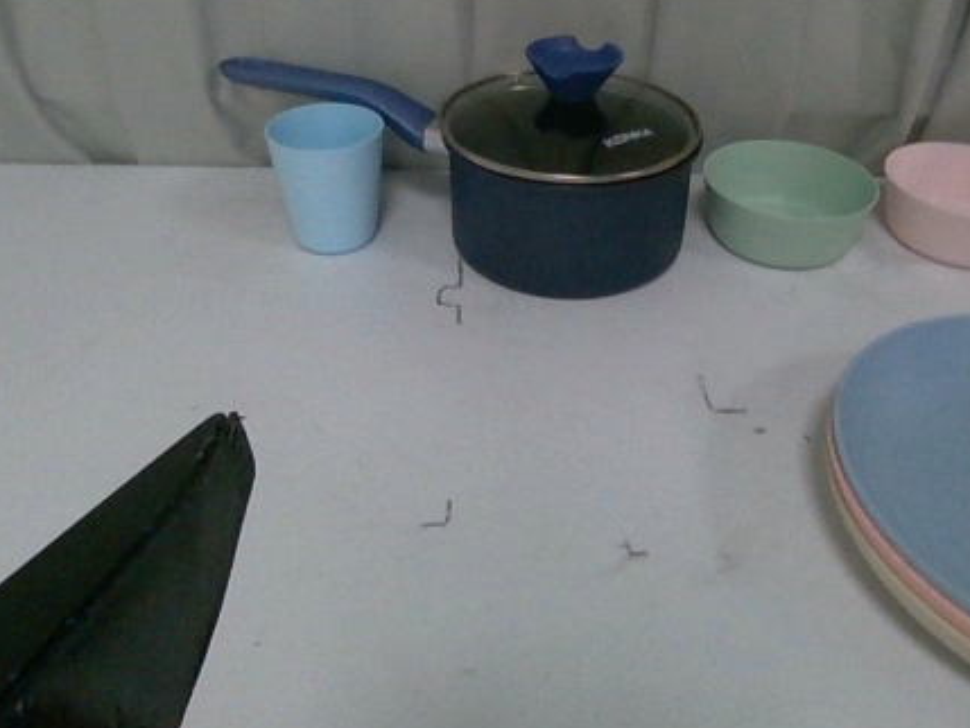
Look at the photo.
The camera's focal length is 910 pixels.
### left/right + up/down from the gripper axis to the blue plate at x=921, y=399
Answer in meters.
Shift 0.203m right and 0.241m down.

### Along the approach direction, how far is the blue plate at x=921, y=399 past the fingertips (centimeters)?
About 28.6cm along the axis.

